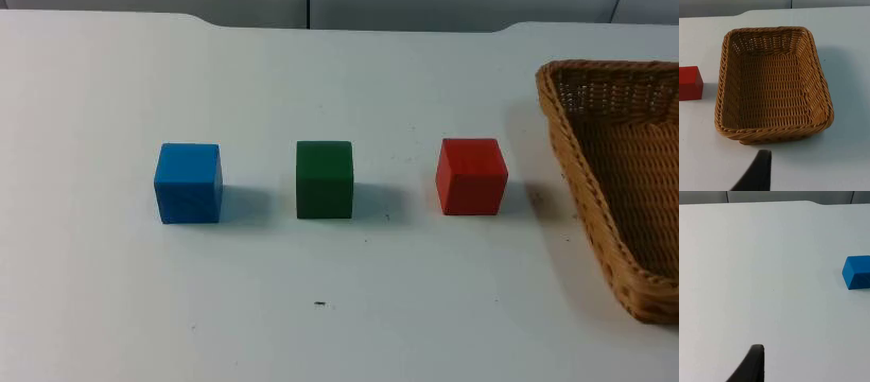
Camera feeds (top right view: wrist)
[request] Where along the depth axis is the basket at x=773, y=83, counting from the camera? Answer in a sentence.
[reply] The basket at x=773, y=83 sits about 55 centimeters away.
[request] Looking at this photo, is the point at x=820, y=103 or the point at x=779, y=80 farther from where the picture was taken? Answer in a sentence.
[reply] That's the point at x=779, y=80.
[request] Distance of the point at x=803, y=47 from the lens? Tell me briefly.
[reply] Estimated at 58 centimeters.
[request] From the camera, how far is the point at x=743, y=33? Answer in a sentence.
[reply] The point at x=743, y=33 sits about 58 centimeters away.
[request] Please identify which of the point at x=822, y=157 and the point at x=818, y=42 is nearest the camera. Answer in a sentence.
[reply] Pretty sure it's the point at x=822, y=157.
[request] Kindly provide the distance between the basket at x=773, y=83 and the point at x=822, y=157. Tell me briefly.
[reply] 20 centimeters
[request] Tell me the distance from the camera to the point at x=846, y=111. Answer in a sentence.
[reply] The depth is 49 centimeters.
